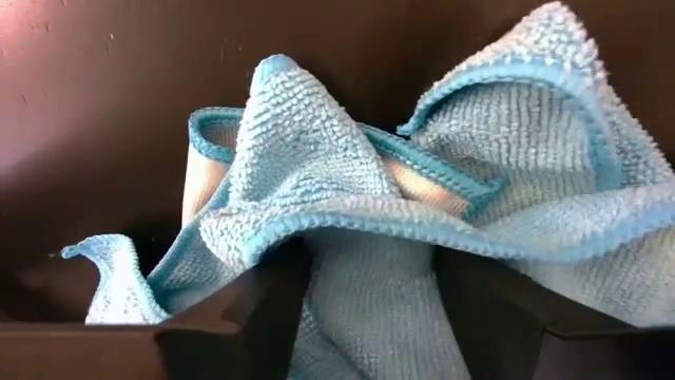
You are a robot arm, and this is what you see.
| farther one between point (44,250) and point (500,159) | point (44,250) |
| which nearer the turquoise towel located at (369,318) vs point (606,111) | point (606,111) |
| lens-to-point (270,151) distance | 3.6 in |
